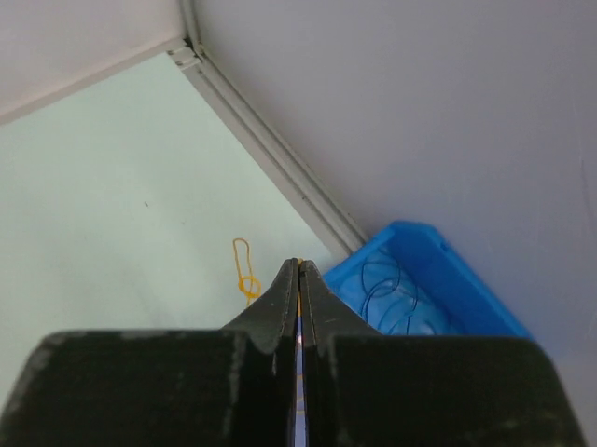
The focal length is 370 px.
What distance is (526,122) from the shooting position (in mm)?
278

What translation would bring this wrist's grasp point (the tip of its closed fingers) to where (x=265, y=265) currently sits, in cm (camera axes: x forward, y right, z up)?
(36.8, -5.2, -4.0)

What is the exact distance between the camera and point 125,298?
48.0 cm

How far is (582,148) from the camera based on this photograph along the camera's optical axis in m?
0.255

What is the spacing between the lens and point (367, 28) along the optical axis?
351 millimetres

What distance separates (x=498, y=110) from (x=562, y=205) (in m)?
0.093

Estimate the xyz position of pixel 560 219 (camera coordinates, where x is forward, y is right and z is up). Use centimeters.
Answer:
(30.0, 21.4, 0.6)

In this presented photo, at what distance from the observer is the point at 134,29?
1.956 feet

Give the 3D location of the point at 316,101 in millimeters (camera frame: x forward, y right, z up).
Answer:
(496, 19, 171)

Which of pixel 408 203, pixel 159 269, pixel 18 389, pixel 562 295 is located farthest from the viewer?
pixel 159 269

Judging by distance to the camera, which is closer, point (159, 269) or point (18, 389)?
point (18, 389)

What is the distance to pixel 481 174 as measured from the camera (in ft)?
1.121

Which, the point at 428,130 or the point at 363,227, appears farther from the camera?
the point at 363,227

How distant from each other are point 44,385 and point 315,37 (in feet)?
1.498

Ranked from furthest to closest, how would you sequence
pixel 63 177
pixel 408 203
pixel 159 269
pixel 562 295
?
pixel 63 177 > pixel 159 269 > pixel 408 203 > pixel 562 295

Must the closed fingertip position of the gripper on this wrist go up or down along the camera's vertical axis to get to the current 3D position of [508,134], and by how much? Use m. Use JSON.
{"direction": "up", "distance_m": 0.092}

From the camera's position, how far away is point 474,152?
0.334 m

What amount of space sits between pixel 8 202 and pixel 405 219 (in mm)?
553

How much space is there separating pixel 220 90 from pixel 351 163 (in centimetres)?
29.1

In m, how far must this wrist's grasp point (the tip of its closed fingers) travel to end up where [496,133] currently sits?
0.245

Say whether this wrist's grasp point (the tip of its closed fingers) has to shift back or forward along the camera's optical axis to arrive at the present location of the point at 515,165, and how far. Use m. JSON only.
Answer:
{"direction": "forward", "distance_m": 0.156}

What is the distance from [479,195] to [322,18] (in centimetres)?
25.2

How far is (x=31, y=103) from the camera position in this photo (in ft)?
1.876

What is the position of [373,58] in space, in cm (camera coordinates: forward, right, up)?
(36.8, 7.2, 17.0)

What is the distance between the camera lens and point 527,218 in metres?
0.326

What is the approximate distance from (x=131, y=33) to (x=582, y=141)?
2.124 feet
